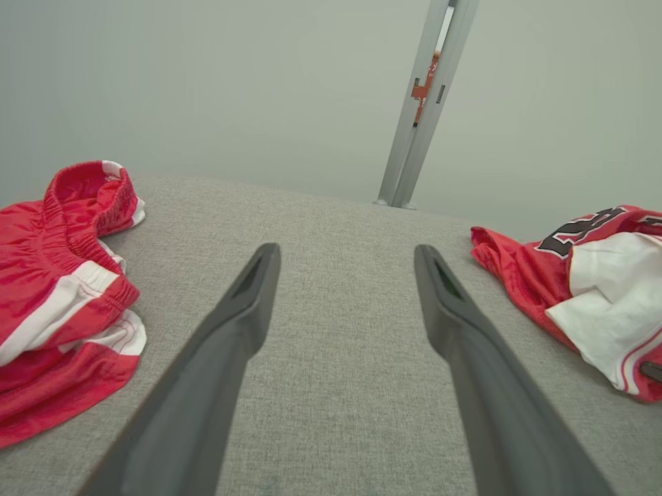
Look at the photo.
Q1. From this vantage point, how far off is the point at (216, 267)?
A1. 28.0cm

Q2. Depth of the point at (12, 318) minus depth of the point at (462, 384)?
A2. 9.4cm

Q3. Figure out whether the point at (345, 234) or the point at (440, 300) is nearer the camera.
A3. the point at (440, 300)

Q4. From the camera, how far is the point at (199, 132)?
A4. 67.8cm

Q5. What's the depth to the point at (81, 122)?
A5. 66.4cm

